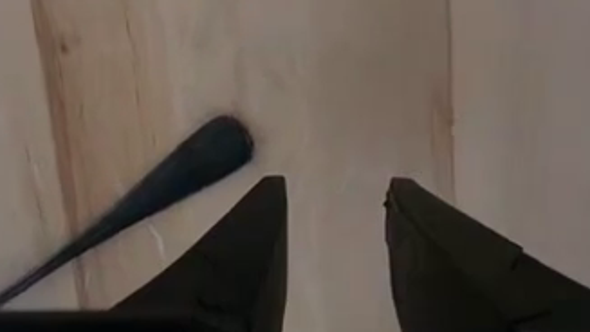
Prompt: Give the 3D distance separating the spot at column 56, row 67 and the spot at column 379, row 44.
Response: 11.2 centimetres

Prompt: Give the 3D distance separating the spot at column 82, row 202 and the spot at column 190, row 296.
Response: 16.4 centimetres

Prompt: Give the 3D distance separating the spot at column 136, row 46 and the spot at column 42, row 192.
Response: 6.6 centimetres

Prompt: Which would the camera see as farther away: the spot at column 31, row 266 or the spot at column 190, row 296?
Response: the spot at column 31, row 266

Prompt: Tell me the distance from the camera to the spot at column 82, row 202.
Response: 21.4 centimetres

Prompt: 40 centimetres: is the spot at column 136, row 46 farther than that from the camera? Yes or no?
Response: no

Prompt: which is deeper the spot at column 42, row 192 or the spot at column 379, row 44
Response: the spot at column 42, row 192

